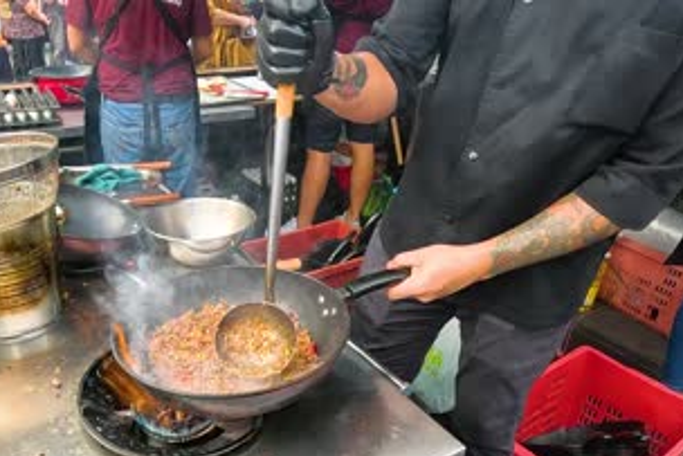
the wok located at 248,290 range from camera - 98 cm
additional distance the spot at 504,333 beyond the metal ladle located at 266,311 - 26 cm
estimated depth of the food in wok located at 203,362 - 86 cm
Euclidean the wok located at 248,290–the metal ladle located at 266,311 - 8 cm
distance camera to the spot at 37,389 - 88 cm
